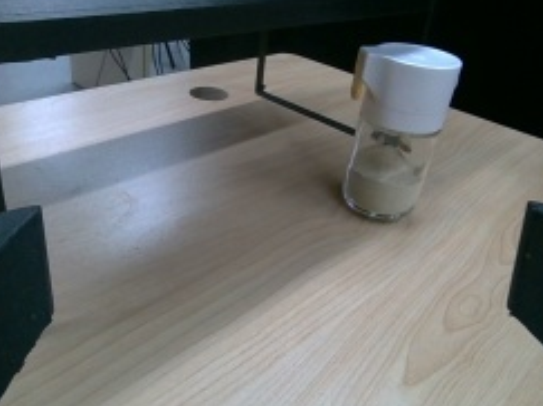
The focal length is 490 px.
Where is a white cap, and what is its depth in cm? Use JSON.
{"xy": [407, 72], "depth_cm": 38.1}
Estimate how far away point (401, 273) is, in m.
0.41
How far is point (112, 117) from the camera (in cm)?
65.6
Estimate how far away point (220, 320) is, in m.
0.34
